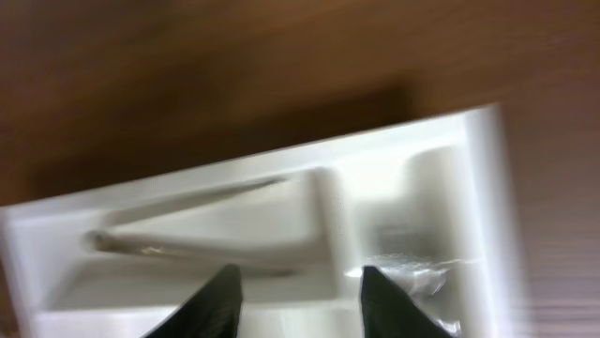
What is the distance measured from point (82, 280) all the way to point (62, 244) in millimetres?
46

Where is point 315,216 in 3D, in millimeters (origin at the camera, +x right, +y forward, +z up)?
(15, 259, -41)

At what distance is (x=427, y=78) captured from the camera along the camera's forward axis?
226 mm

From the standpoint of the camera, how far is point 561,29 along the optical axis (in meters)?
0.20

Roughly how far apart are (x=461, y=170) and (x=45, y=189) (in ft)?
1.44

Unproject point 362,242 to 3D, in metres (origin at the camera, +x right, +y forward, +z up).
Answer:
(0.053, 0.249, -0.061)

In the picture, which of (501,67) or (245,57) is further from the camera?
(245,57)

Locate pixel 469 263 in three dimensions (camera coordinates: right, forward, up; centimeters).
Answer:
(11.4, 19.9, -6.3)

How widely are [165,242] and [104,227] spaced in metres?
0.08

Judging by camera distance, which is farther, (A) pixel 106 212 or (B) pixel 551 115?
(A) pixel 106 212

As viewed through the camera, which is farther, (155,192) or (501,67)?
(155,192)

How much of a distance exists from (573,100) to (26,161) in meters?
0.54

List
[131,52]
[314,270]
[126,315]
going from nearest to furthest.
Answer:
1. [314,270]
2. [131,52]
3. [126,315]

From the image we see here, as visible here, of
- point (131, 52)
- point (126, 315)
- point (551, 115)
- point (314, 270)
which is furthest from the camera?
point (126, 315)

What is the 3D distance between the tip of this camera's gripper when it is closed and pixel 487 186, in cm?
14.0

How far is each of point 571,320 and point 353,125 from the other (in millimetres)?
205

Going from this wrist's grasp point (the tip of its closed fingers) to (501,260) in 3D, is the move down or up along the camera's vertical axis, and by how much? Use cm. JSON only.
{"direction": "down", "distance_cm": 2.0}

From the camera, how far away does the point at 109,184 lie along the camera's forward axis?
33.0 cm

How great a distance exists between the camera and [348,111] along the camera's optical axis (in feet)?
0.81

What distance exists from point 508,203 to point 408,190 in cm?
6.9

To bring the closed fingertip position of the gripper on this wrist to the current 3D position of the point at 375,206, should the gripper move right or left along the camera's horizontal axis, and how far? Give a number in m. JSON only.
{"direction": "right", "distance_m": 0.063}

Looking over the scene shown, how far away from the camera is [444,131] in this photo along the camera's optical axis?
18.4 centimetres

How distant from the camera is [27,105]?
35.9cm

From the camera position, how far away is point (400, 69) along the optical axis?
0.23 m

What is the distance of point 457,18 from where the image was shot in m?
0.22

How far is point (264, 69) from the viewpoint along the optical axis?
26.4 cm

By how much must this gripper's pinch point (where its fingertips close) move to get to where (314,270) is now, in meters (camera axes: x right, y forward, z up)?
(0.015, 0.162, -0.052)
